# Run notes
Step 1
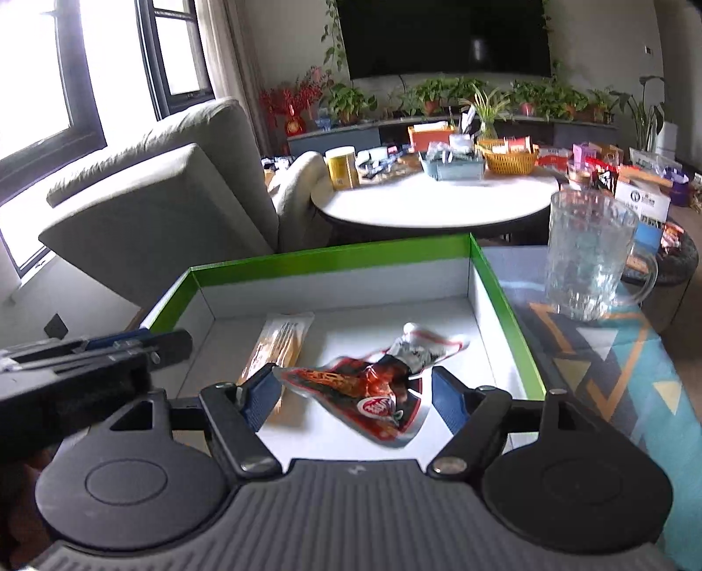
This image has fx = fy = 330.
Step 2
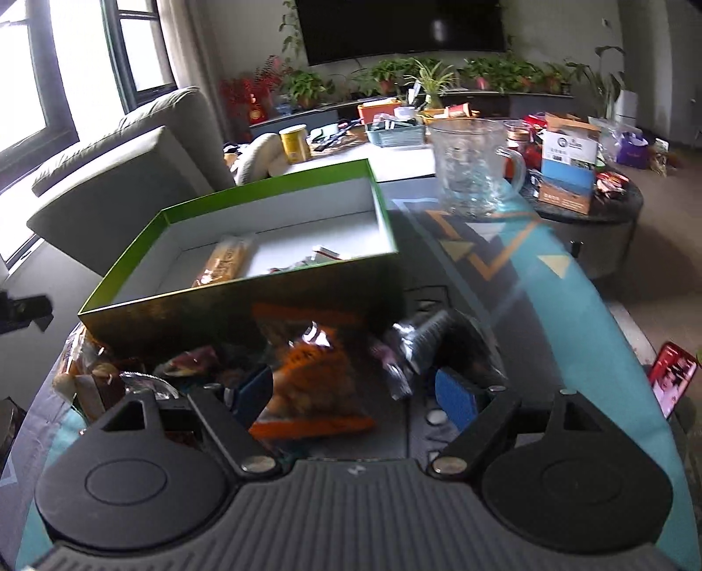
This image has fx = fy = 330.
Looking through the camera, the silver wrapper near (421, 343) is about 0.170m away.
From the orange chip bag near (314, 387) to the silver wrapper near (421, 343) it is 0.064m.
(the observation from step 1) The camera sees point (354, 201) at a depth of 0.836m.
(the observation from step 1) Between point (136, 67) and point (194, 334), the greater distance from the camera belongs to point (136, 67).
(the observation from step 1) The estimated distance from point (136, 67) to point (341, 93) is 1.401m.
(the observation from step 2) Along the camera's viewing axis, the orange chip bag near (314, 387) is 0.175m out.
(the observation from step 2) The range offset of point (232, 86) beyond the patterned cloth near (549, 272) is 1.808m.
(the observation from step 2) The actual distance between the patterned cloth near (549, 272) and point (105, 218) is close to 0.882m.
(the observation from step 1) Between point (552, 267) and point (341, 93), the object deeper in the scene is point (341, 93).
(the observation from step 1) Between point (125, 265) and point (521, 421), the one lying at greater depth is point (125, 265).
